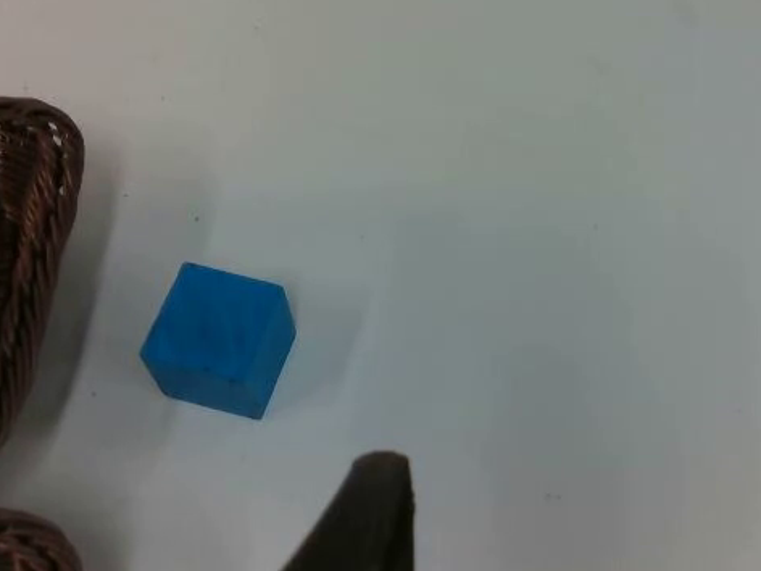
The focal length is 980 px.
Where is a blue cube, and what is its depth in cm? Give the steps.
Location: (223, 331)
Edges: (154, 322), (285, 357)
Size in the image = sqrt((285 - 154)^2 + (357 - 322)^2) = 136 px
Actual size ≈ 6.4 cm
Distance from the camera = focal length * actual size / size in the image = 980 * 6.4 / 136 = 46.1 cm
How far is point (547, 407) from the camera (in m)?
0.47
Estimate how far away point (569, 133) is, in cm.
56.0
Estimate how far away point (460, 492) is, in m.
0.45
